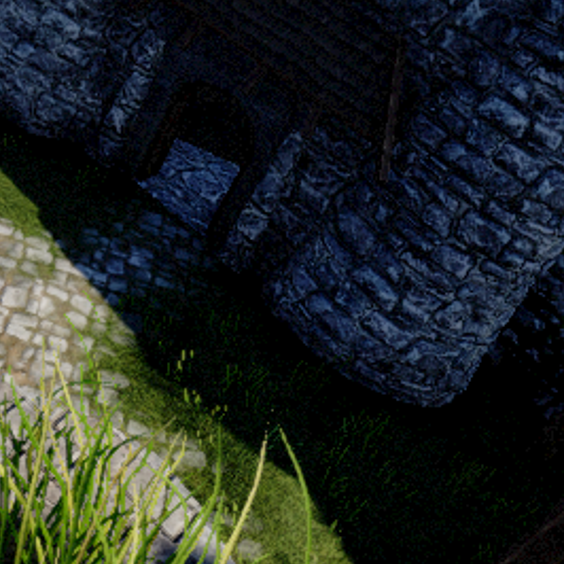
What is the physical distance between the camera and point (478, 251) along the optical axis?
1022 cm

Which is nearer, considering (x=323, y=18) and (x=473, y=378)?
(x=323, y=18)

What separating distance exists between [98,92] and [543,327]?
9.43 meters

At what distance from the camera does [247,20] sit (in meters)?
10.1

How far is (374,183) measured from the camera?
10910mm

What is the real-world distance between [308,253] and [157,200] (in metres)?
3.40

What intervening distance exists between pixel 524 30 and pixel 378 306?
15.3 feet

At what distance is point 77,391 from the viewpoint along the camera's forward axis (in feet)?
31.0

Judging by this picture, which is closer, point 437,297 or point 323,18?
point 323,18

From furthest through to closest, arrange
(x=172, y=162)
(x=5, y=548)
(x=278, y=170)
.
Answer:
(x=172, y=162)
(x=278, y=170)
(x=5, y=548)

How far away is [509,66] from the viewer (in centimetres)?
933

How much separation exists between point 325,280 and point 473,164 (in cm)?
316

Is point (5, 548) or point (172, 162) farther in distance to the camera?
point (172, 162)

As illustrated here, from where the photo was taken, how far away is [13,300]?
9859mm

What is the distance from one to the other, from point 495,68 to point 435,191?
1.97 metres

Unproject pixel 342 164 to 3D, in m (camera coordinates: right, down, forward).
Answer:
(1.00, -2.04, 11.29)

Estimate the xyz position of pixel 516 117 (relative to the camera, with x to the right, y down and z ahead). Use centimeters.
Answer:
(322, -232, 924)

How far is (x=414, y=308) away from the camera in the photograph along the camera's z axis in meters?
10.8

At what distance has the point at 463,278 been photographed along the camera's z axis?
10.5m

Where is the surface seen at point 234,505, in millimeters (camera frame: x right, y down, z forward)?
(-603, 2567, 8865)

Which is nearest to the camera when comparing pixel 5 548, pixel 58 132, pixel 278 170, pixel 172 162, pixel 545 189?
pixel 5 548

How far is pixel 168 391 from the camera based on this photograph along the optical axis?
9.97m

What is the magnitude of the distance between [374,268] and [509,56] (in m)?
3.83
